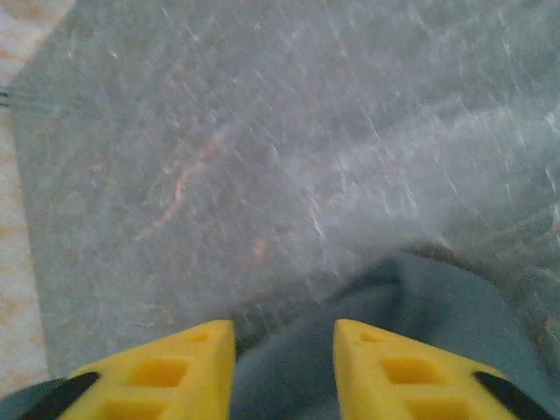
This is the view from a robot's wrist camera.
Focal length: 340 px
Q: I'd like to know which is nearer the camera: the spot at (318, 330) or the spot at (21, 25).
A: the spot at (318, 330)
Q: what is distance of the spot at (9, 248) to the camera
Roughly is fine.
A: roughly 65 centimeters
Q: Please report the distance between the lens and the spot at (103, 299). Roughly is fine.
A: roughly 45 centimeters
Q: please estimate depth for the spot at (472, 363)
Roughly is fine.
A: roughly 7 centimeters
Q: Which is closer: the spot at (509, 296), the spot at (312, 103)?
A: the spot at (509, 296)
